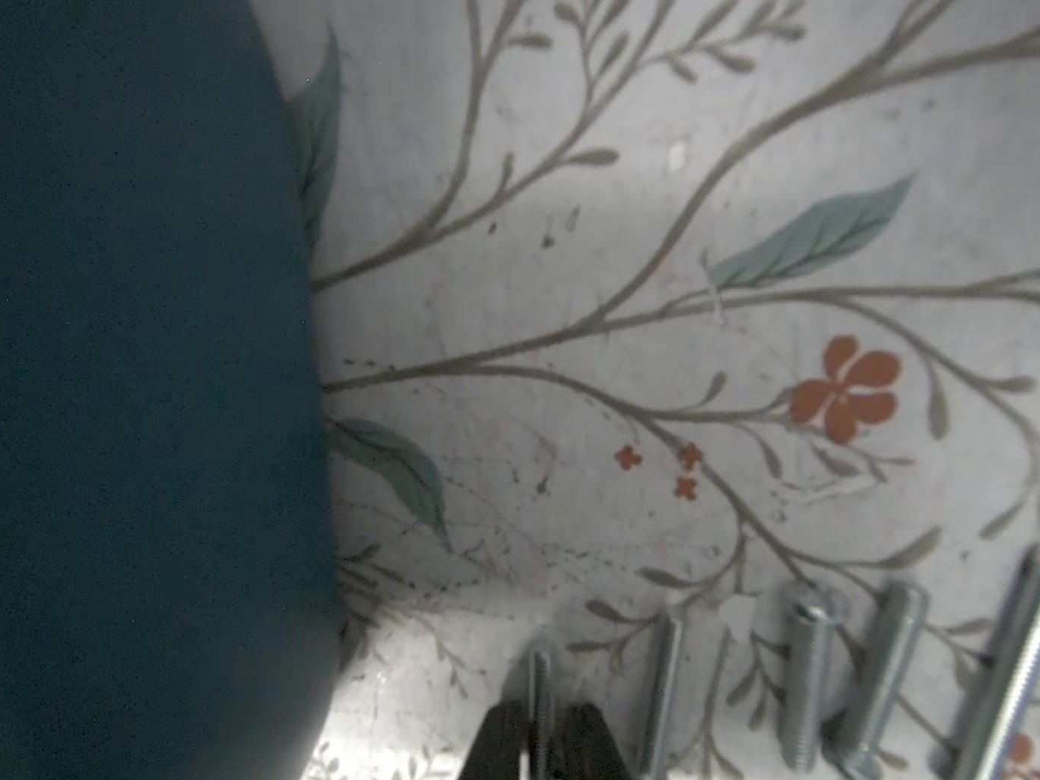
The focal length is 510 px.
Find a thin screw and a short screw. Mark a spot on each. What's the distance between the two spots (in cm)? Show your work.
Thin screw: pixel (852, 751), depth ~ 8.9 cm
Short screw: pixel (672, 623), depth ~ 8.9 cm
Gap across the image ~ 3.8 cm
Depth gap = 8.9 - 8.9 = 0.0 cm
Distance = sqrt(gap across the image**2 + depth gap**2) = sqrt(3.8**2 + 0.0**2) = 3.8 cm
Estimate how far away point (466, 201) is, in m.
0.077
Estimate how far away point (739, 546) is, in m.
0.087
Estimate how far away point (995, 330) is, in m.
0.077
